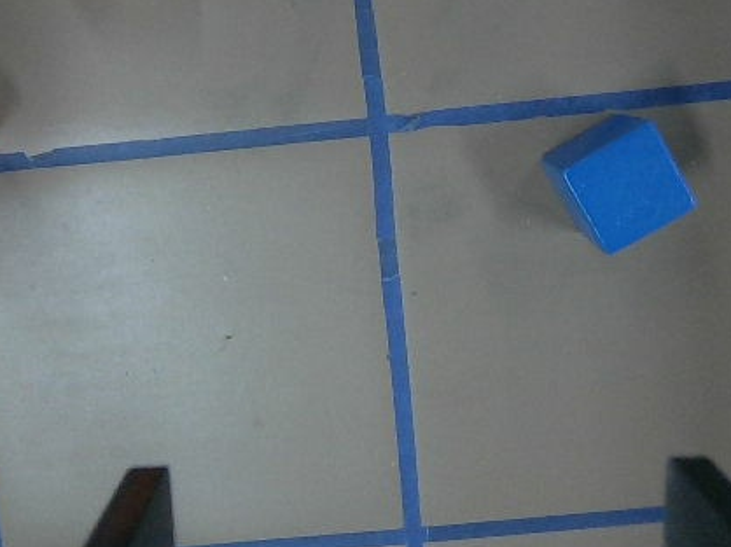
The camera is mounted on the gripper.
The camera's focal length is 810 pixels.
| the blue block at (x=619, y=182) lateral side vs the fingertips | right |
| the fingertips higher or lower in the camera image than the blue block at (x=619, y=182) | lower |
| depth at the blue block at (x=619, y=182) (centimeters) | 38.5 |
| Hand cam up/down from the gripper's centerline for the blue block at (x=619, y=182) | up |
